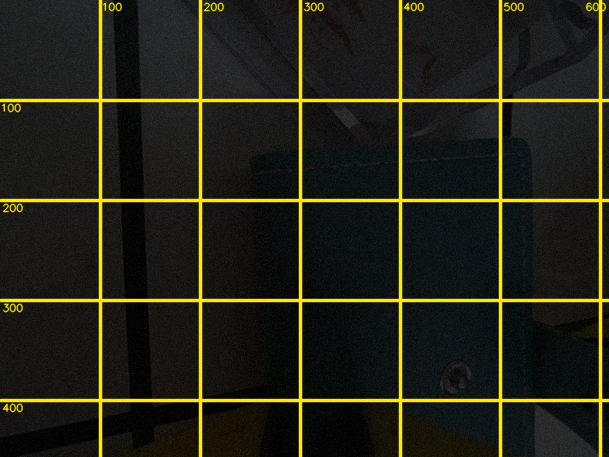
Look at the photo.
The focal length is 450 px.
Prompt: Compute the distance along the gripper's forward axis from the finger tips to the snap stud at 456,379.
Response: 0.4 inches

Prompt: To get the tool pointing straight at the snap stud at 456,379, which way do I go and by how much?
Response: right 1.2 inches, up 0.2 inches

